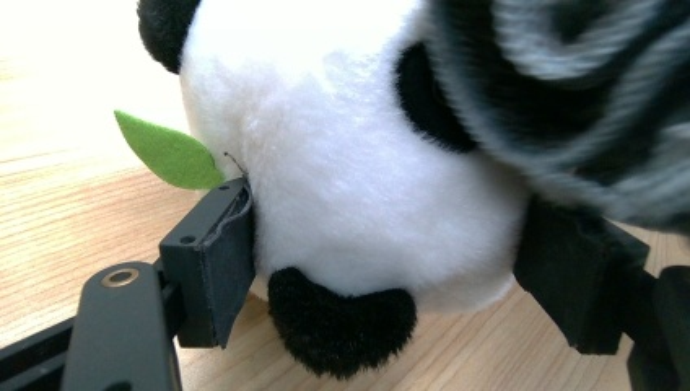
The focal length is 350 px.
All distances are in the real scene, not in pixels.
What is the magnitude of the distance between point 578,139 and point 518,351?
0.376 ft

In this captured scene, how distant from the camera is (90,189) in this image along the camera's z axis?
0.138m

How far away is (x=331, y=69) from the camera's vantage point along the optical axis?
6.7cm

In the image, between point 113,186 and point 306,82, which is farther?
point 113,186

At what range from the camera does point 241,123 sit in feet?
0.267

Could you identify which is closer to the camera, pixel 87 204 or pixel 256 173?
pixel 256 173

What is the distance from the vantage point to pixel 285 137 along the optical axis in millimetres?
70

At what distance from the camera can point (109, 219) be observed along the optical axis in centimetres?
13.3

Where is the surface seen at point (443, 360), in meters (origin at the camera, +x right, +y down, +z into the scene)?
(0.038, 0.063, 0.135)

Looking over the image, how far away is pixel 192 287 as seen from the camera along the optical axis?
0.215ft

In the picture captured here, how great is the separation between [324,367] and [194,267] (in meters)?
0.032

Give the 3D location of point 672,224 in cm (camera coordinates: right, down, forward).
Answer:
(5.6, 0.5, 6.0)

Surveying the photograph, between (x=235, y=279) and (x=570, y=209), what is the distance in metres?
0.071

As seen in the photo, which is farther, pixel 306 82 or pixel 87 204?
pixel 87 204

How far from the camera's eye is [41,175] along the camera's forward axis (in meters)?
0.136

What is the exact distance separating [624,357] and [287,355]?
151mm

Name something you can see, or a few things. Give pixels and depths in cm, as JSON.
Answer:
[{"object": "green felt leaf", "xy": [166, 150], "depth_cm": 10.2}]

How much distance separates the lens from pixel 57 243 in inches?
4.84
